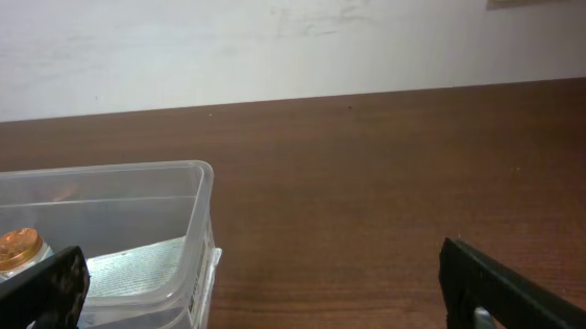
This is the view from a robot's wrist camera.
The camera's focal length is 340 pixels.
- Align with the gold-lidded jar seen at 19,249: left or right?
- left
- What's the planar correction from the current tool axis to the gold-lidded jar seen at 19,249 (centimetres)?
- 19.0cm to the left; 12.5cm down
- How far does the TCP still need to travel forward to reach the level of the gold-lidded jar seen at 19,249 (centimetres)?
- 14.0cm
